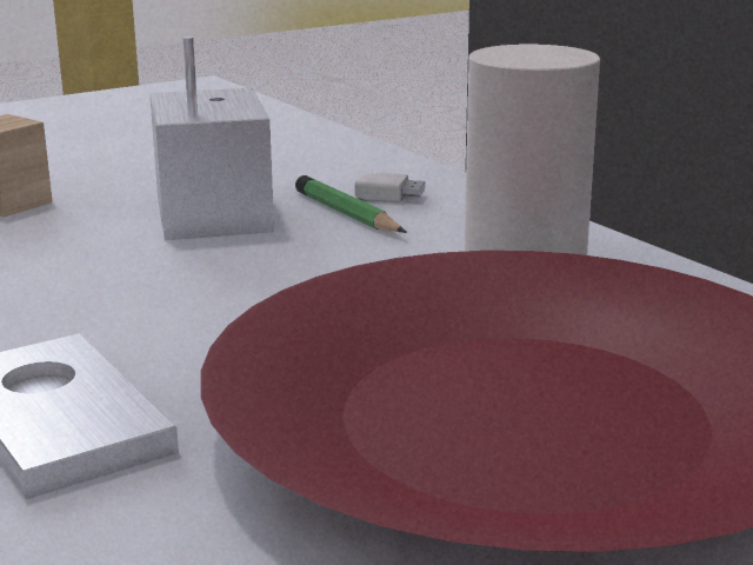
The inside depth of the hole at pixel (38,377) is 0.2 in.
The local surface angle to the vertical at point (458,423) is 90 deg.
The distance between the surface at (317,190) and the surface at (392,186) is 1.4 in.
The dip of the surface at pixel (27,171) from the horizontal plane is 90 deg.
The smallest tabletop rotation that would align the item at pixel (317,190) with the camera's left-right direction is 56 deg.
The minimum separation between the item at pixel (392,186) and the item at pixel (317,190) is 0.4 in.
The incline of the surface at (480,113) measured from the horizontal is 90 deg.
